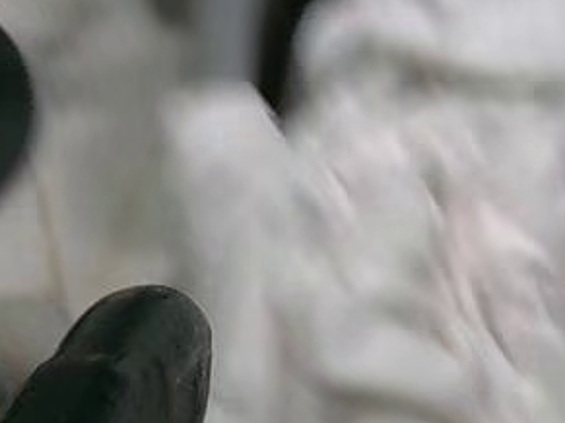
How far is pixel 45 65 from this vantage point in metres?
0.92

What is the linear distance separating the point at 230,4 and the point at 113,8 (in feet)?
2.49

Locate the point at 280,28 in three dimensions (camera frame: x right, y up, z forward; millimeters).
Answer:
(0, 59, 264)

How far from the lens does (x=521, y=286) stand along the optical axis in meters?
0.21

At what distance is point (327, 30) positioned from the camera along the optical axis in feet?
0.81

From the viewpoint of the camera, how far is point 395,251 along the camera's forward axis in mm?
187

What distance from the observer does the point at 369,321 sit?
168 mm

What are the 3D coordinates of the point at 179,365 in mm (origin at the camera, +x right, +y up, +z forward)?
(-12, -18, 94)

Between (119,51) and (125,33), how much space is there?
2.4 cm

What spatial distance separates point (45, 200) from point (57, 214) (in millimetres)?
20

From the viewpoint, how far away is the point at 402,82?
238 mm

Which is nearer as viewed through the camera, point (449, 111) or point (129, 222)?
point (449, 111)

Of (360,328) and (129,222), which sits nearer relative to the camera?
(360,328)

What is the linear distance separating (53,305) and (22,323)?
0.108 ft

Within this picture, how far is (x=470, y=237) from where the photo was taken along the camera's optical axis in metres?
0.21

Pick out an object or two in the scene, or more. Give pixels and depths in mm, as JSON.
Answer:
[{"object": "blurred white cloth", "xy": [488, 357], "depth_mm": 180}]

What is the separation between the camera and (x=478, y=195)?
22.2 cm

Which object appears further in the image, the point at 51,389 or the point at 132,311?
the point at 132,311
